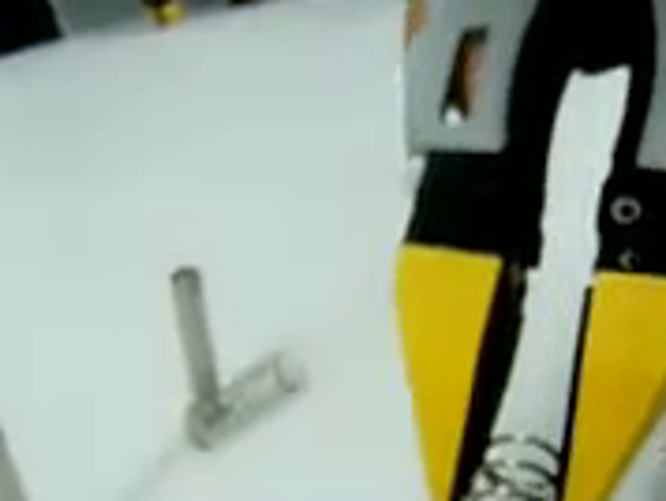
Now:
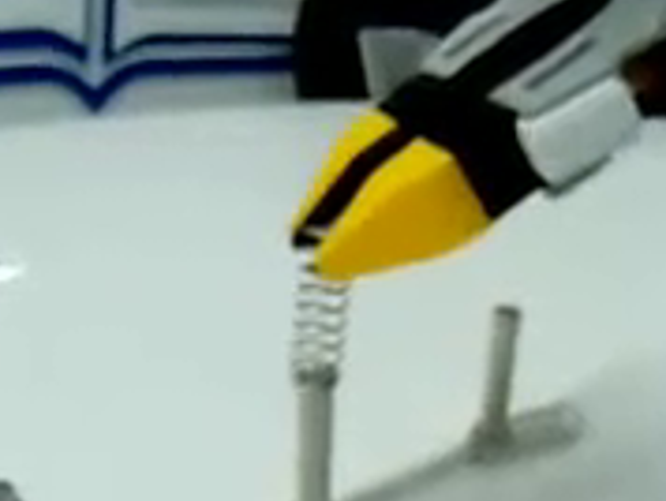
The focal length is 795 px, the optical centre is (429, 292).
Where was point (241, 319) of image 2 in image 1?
out of view
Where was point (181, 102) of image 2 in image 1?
out of view
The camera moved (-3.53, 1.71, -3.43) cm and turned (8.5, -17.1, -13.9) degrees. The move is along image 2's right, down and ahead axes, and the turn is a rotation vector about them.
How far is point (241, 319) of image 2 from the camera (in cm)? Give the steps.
Match in image 1: out of view, so can't triangulate
Estimated depth ≈ 42.2 cm
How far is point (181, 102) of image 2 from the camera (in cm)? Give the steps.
Match in image 1: out of view, so can't triangulate
Estimated depth ≈ 237.2 cm
